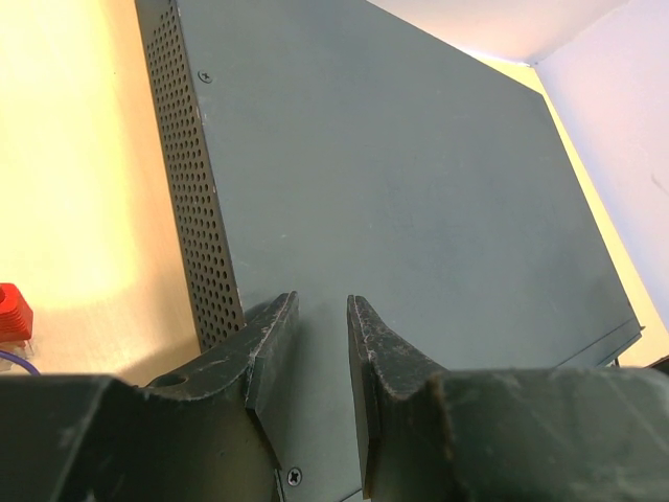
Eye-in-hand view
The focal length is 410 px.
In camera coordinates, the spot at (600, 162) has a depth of 25.6 in.
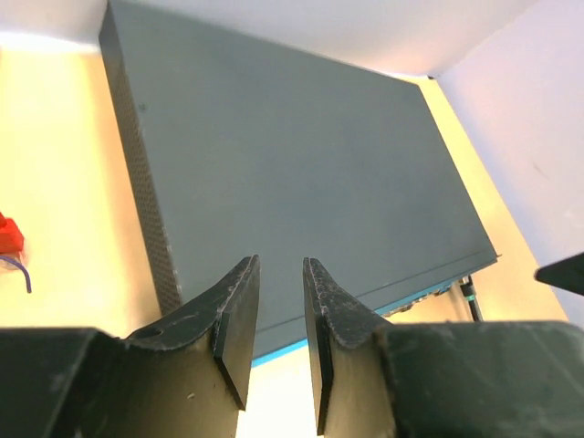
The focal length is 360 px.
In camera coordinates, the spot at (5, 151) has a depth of 8.6 in.
